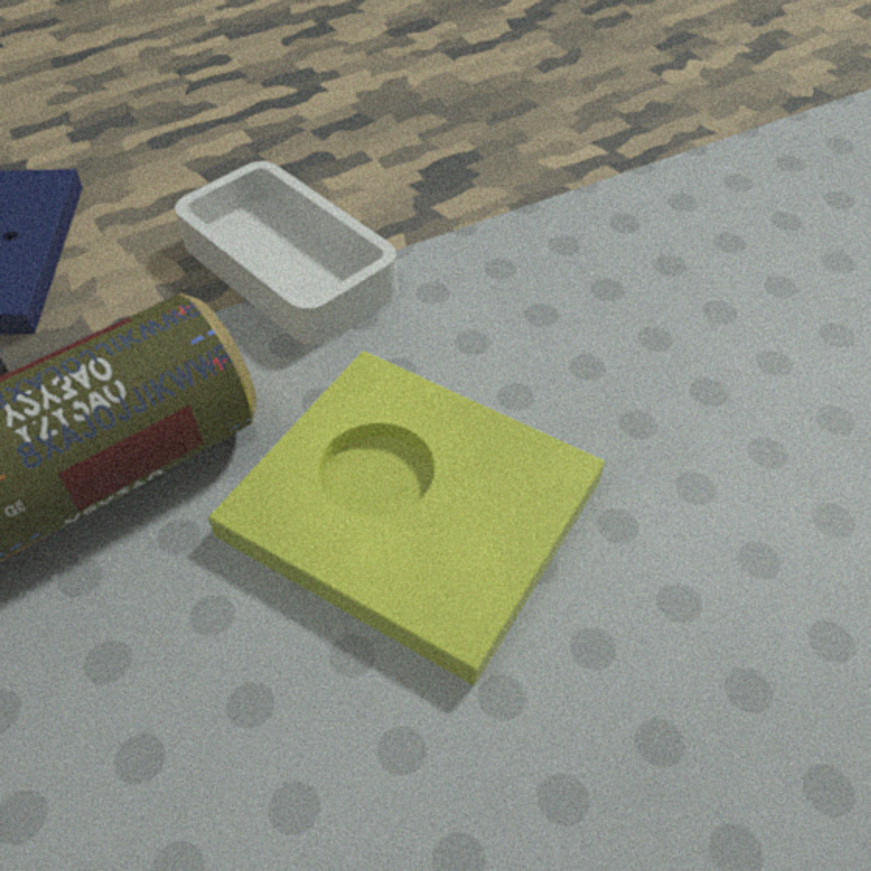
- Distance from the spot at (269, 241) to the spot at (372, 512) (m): 0.15
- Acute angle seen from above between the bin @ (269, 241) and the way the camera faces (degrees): 45
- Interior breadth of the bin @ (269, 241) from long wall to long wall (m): 0.04
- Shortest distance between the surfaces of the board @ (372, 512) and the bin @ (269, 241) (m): 0.02
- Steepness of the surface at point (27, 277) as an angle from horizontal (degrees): 1
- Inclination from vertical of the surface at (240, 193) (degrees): 0
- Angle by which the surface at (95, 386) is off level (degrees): 23
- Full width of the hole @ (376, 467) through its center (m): 0.04
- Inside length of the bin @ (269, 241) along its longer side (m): 0.09
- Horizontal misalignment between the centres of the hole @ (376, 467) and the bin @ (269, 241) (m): 0.13
